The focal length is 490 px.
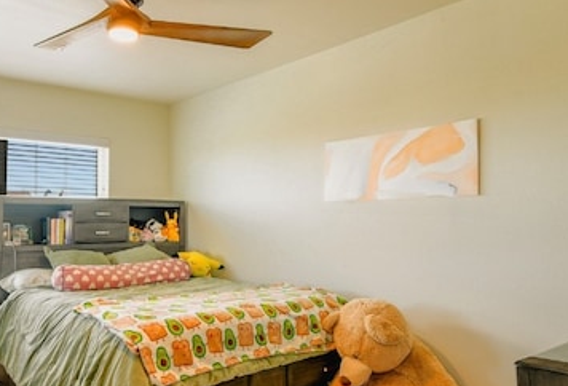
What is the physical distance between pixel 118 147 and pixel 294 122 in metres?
1.90

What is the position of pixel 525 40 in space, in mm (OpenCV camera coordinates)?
(1195, -751, 2423)

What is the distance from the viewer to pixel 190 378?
2208mm

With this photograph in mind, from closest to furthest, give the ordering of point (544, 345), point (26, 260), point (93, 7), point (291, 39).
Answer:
point (544, 345) → point (93, 7) → point (291, 39) → point (26, 260)

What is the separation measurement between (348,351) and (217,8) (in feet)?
6.48

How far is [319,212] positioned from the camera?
134 inches

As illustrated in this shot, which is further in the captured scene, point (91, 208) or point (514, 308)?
point (91, 208)

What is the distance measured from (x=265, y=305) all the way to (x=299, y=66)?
1852 mm

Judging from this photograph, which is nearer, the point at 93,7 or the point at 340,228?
the point at 93,7

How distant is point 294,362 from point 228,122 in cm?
232

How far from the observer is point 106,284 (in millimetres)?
3488

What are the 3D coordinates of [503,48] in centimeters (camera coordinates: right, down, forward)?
(112, -73, 250)

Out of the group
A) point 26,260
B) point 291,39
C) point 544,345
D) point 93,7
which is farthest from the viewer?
point 26,260

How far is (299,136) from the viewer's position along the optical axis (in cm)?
361

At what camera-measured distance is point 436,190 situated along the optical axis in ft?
8.95

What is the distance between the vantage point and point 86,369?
227 centimetres

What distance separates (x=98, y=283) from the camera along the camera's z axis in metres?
3.45

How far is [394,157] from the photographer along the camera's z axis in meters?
2.96

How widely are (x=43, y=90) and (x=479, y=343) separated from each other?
386cm

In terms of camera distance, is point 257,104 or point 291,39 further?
point 257,104

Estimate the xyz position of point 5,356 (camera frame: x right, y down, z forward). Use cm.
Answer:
(-178, 105, 318)

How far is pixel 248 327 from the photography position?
2.50 m

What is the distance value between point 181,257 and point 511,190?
281 cm
